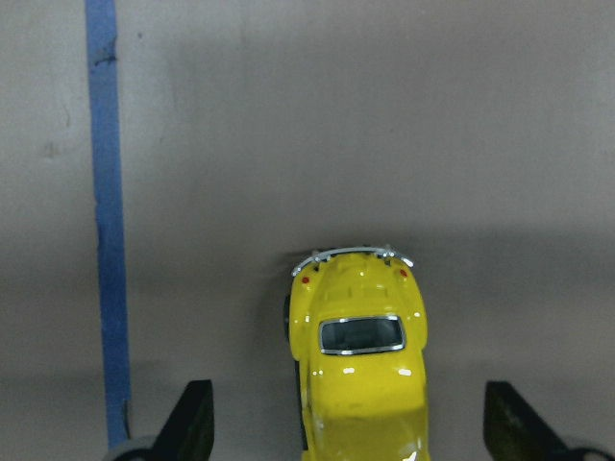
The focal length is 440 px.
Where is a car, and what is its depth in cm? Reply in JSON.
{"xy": [356, 321], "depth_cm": 13.7}
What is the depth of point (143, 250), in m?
0.167
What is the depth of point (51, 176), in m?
0.163
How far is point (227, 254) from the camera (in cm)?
16.7
